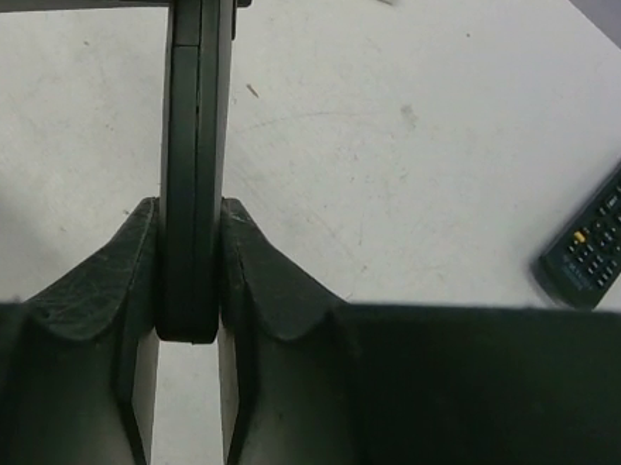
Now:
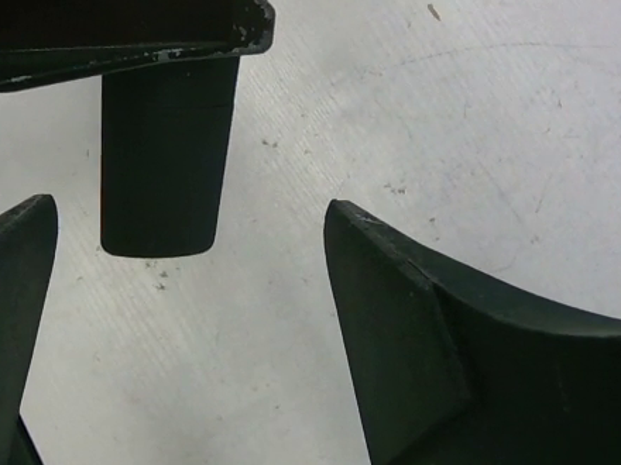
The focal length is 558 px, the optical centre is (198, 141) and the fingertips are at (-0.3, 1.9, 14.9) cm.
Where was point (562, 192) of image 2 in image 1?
[373, 226]
